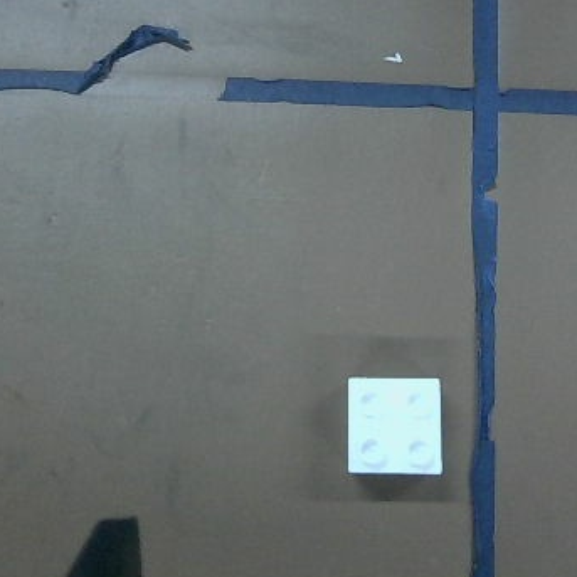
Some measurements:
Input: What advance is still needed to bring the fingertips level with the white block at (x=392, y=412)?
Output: around 0.106 metres
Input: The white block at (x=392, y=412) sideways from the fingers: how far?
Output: 0.014 metres to the right
